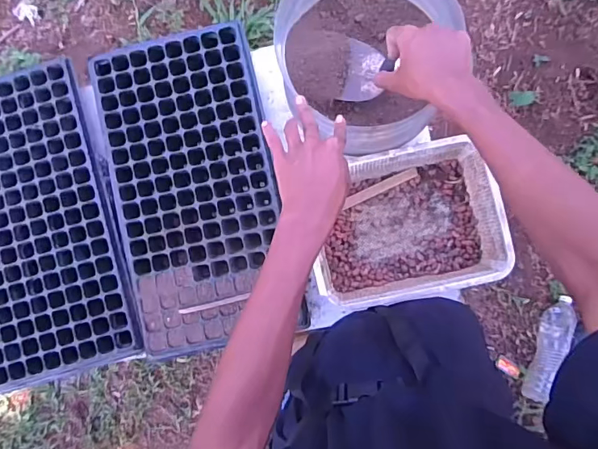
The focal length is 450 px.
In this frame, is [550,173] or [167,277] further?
[167,277]

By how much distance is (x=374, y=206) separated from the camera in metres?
0.76

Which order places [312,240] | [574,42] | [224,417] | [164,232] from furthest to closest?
1. [574,42]
2. [164,232]
3. [312,240]
4. [224,417]

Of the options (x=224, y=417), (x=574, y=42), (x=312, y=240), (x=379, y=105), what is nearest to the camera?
(x=224, y=417)

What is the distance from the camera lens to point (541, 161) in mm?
402

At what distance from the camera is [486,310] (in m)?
1.42

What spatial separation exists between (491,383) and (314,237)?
0.895 ft

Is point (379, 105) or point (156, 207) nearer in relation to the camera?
point (379, 105)

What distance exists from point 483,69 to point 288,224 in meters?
1.30

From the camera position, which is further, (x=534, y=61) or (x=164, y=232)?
(x=534, y=61)

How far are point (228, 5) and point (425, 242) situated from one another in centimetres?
113.4

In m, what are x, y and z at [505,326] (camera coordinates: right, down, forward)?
(0.644, 0.319, 1.408)

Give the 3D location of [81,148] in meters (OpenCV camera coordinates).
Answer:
(-0.377, -0.130, 0.773)

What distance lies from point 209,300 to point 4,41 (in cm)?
156.1

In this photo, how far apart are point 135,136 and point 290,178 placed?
39.9 cm

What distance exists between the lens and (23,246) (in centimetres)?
76.4

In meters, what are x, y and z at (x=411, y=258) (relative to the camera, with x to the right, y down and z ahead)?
(0.186, 0.055, 0.742)

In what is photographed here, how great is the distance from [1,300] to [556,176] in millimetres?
840

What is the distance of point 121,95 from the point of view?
76.9 centimetres

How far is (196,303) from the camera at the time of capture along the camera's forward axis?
73.7 centimetres

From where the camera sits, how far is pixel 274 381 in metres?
0.42

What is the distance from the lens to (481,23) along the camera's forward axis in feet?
4.92

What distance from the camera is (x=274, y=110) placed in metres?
0.79
